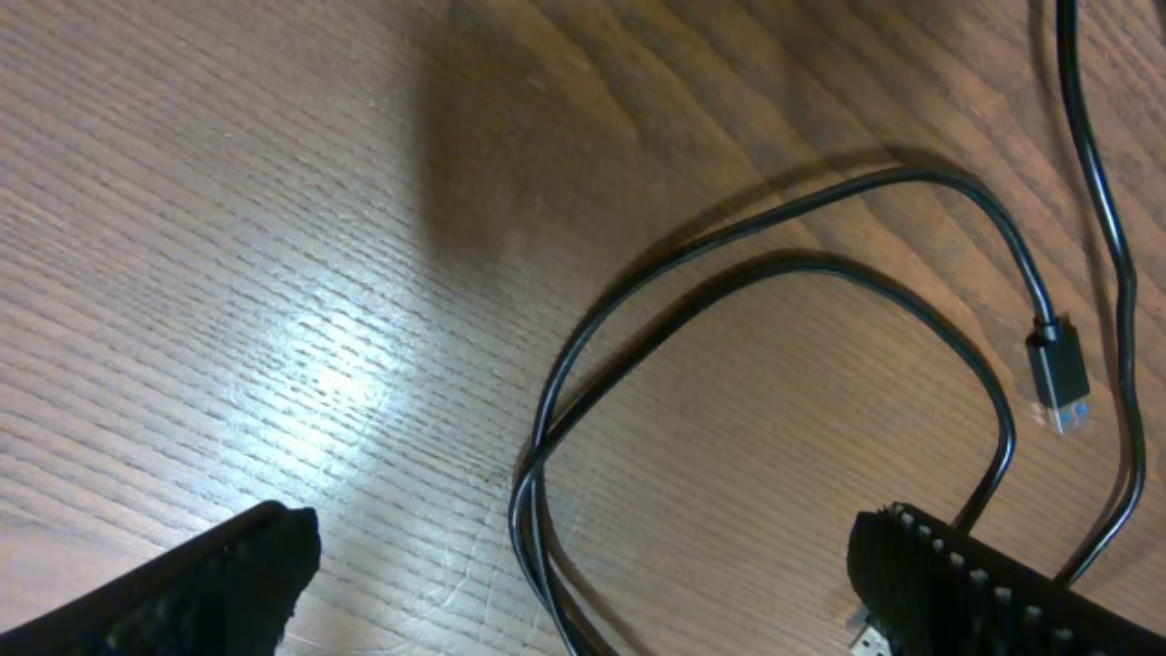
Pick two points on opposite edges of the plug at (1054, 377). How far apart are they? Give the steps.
Actual size ~ 1.7 cm
Edge pixels: (1034, 382), (1084, 371)
Size in the image = sqrt((1084 - 1034)**2 + (382 - 371)**2) = 51 px
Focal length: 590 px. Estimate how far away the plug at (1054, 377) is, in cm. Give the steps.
Distance from the camera = focal length * actual size / size in the image = 590 * 1.7 / 51 = 19.7 cm
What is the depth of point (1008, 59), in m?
0.173
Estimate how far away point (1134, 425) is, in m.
0.219
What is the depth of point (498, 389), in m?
0.181
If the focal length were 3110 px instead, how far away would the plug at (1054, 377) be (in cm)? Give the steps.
Distance from the camera = focal length * actual size / size in the image = 3110 * 1.7 / 51 = 103.7 cm
